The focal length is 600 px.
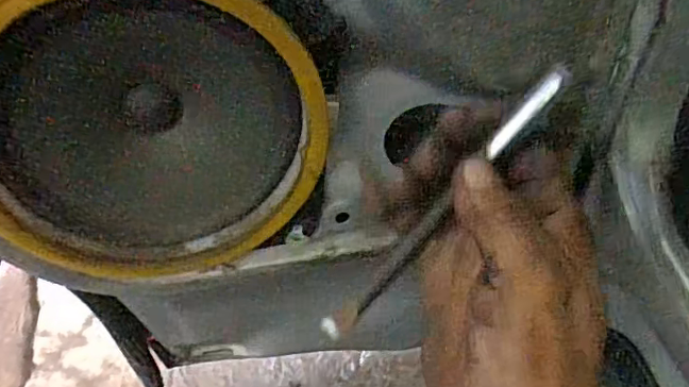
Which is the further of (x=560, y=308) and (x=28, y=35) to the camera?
(x=28, y=35)

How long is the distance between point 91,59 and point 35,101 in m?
0.031

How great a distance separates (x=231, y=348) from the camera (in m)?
0.503

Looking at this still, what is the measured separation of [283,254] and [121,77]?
135mm

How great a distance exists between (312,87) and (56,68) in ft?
0.363

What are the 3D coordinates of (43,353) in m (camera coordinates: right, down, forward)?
(-0.502, 0.267, 1.011)

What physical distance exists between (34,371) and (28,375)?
11 mm

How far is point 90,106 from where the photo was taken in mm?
279

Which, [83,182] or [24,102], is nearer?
[24,102]

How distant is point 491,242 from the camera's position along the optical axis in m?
0.216

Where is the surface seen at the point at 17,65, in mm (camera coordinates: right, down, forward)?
(-136, -53, 251)

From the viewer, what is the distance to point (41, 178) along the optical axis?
28.4 cm

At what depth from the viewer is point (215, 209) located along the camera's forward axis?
322 millimetres

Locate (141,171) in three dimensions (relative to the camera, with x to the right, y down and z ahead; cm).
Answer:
(-10.2, -1.1, 30.5)

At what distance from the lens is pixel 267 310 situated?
495 mm

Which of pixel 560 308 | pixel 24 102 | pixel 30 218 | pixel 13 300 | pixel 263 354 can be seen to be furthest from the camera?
pixel 13 300

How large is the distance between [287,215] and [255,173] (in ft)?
0.090

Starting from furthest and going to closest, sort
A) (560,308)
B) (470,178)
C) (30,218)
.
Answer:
(30,218) > (470,178) > (560,308)

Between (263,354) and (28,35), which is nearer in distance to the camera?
(28,35)

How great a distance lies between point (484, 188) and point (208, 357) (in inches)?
13.62

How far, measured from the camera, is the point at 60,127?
0.277 metres

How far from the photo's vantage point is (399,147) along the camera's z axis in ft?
1.101

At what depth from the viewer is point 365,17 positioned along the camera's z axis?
27.7cm
